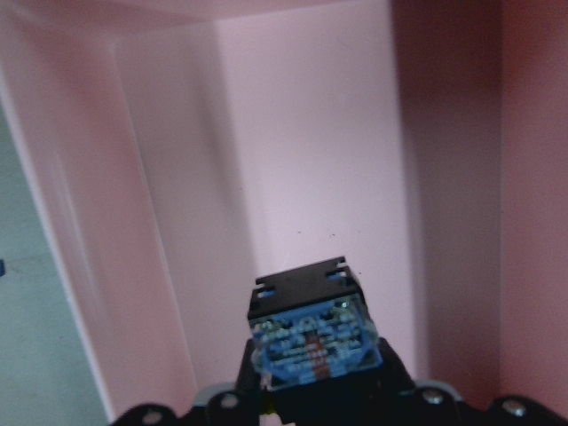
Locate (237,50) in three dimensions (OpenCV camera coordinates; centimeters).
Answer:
(-2.7, -9.0, 22.8)

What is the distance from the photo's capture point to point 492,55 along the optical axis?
23.5cm

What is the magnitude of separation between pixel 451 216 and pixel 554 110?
0.08 m

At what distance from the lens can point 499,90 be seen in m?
0.24

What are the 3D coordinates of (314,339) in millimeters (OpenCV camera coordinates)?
(8, 35, 116)

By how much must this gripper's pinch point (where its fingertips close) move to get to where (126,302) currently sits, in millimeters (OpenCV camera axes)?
(-89, -14, 41)

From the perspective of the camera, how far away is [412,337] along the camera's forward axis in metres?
0.28

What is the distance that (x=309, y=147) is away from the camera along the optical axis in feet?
0.80

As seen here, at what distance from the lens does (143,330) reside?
0.21 m

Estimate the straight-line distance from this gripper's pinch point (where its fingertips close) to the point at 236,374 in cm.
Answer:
13.6

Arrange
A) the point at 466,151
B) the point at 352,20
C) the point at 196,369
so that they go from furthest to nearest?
the point at 196,369 > the point at 466,151 > the point at 352,20

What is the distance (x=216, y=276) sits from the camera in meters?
0.26

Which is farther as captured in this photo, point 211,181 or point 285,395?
point 211,181

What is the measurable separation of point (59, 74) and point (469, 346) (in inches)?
11.38

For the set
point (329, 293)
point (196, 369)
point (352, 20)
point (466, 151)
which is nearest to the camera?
point (329, 293)

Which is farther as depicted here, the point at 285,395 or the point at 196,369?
the point at 196,369

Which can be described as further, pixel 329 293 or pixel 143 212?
pixel 143 212

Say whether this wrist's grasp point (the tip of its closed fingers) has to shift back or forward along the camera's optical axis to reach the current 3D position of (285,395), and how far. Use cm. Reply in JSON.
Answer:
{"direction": "back", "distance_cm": 4.1}

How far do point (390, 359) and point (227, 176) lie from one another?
147mm

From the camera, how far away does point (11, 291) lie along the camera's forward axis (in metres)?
0.27

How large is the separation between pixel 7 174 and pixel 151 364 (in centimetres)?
14.2

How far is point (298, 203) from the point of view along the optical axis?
0.25 m

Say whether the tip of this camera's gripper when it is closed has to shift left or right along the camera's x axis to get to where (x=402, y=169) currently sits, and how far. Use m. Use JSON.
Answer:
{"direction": "right", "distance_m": 0.059}

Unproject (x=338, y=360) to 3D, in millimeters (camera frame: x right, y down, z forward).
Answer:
(15, 42, 116)

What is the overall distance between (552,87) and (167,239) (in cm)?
22.2

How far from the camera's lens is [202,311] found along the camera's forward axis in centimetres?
26.5

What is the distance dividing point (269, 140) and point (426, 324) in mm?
161
